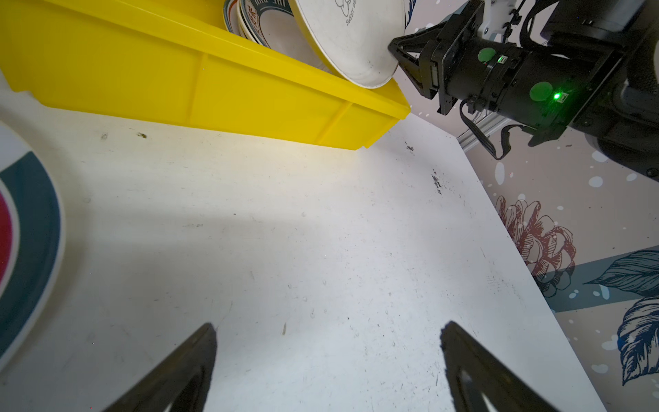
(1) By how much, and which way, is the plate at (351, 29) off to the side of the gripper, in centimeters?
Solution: 3.1 centimeters right.
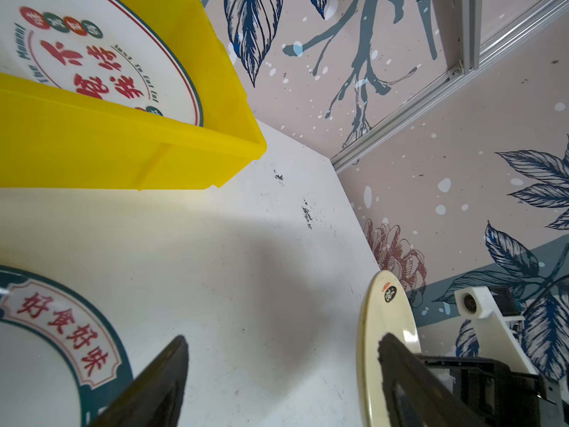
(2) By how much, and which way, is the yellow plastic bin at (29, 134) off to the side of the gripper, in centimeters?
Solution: 14.0 centimeters left.
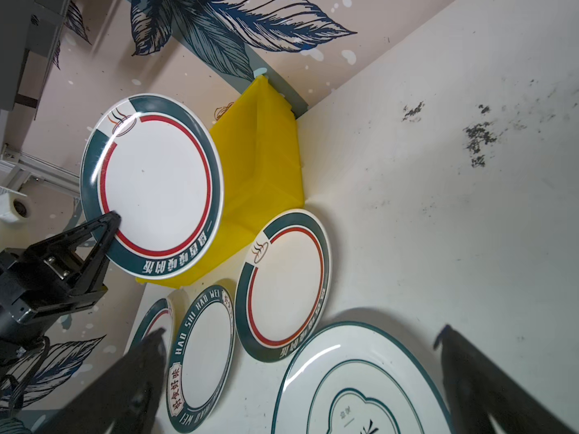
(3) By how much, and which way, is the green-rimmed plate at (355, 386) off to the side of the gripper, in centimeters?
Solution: 4.9 centimeters right.
